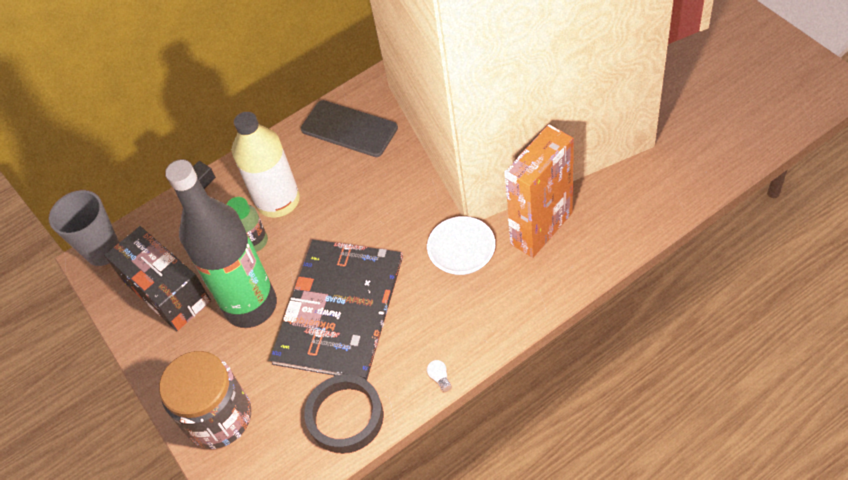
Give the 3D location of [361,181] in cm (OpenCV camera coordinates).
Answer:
(-9.2, -8.6, 143.6)

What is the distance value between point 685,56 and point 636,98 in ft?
0.81

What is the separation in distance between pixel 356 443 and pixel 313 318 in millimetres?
194

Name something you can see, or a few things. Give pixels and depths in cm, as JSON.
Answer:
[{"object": "book", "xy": [337, 309], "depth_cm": 130.6}, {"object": "jar", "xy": [205, 399], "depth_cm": 114.8}]

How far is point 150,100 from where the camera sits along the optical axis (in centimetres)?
173.1

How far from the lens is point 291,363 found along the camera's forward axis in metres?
1.27

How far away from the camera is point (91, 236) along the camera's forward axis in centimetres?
133.8

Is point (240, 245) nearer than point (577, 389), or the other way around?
point (240, 245)

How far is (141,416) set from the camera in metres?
2.16

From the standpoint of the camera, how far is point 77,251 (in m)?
1.38

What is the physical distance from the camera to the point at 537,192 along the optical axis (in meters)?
1.22

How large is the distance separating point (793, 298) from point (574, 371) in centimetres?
50.8

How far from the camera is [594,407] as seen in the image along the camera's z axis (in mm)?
2051

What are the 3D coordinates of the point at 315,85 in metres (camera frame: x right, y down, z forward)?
(-0.217, -0.309, 1.958)

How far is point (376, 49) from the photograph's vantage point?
6.545 feet

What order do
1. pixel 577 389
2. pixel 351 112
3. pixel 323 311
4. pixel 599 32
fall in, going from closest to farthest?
pixel 599 32, pixel 323 311, pixel 351 112, pixel 577 389

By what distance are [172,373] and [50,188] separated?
2.318 feet

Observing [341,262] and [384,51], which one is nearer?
[341,262]
